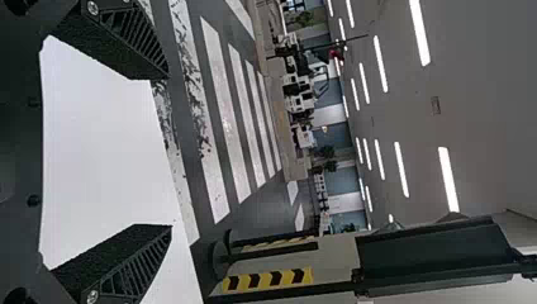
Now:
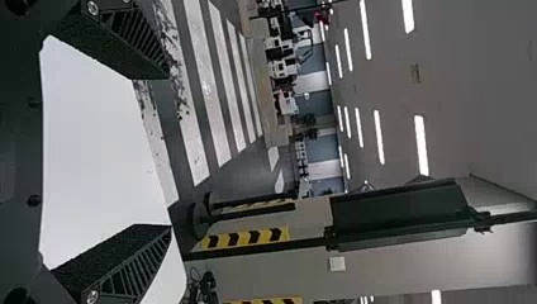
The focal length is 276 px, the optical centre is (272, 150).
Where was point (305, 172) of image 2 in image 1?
[326, 206]
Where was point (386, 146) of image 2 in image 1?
[410, 178]
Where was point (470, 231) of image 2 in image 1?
[517, 277]
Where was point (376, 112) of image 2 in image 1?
[397, 143]
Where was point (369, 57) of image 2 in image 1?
[385, 90]
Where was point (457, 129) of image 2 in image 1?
[486, 161]
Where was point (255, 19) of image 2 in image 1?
[272, 58]
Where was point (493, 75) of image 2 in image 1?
[520, 105]
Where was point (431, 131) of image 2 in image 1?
[457, 162]
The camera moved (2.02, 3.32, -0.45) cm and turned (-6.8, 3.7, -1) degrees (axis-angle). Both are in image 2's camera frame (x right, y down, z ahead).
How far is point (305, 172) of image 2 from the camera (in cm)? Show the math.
Match in image 1: (326, 206)
Lens distortion: small
With the camera's turn undone = (326, 206) rotated by (6.8, -3.7, 1) degrees = (306, 173)
Shift in x = 306 - 305 = 1 px, too small to triangulate
Estimated depth ≈ 1428.1 cm
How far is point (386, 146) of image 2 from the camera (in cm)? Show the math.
Match in image 1: (410, 178)
Lens distortion: small
With the camera's turn undone = (410, 178) rotated by (6.8, -3.7, 1) degrees = (388, 147)
Shift in x = 388 - 386 = 2 px, too small to triangulate
Estimated depth ≈ 580.0 cm
